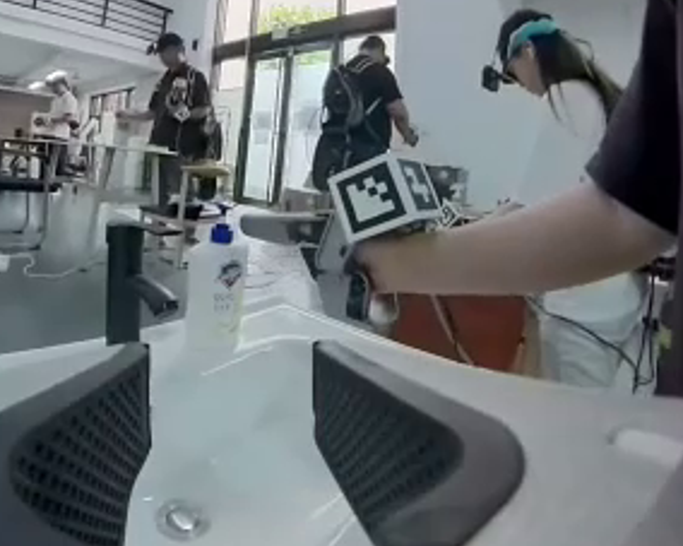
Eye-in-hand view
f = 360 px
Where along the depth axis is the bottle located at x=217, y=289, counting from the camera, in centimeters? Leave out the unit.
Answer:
47
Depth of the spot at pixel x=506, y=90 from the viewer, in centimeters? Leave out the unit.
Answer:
321
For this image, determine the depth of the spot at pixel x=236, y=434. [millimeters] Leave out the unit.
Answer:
480
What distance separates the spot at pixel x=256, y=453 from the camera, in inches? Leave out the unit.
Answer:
19
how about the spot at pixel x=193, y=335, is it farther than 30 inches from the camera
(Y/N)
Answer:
N
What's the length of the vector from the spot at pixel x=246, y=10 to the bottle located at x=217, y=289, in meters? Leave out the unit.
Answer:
6.24
